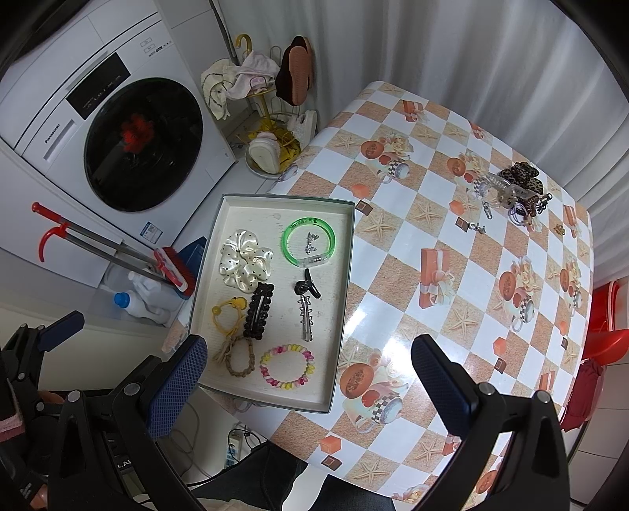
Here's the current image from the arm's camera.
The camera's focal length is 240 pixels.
1. Estimate the camera's range to the spot at pixel (x=391, y=92).
The spot at pixel (x=391, y=92) lies at roughly 46.5 cm from the camera.
2. Determine whether the spot at pixel (x=246, y=388) is located at a distance greater than 60 cm from the camera. Answer yes or no.
No.
3. Depth of the spot at pixel (x=173, y=171) from the viewer?
Relative to the camera, the spot at pixel (x=173, y=171) sits at a depth of 79.7 cm.
4. Need the closer of the spot at pixel (x=107, y=293) and the spot at pixel (x=334, y=227) to the camera.
From the camera's viewpoint, the closer of the spot at pixel (x=107, y=293) and the spot at pixel (x=334, y=227) is the spot at pixel (x=334, y=227).
5. I'd like to know how much farther the spot at pixel (x=396, y=96) is than the spot at pixel (x=328, y=244) from where the camera is.
Relative to the camera, the spot at pixel (x=396, y=96) is deeper than the spot at pixel (x=328, y=244) by 10.2 cm.
6. distance the spot at pixel (x=246, y=388) and the spot at pixel (x=391, y=92)
The actual distance between the spot at pixel (x=246, y=388) and the spot at pixel (x=391, y=92) is close to 70.0 cm.
7. Distance, the spot at pixel (x=328, y=244) to the spot at pixel (x=107, y=293)?
The distance of the spot at pixel (x=328, y=244) from the spot at pixel (x=107, y=293) is about 92.6 cm.
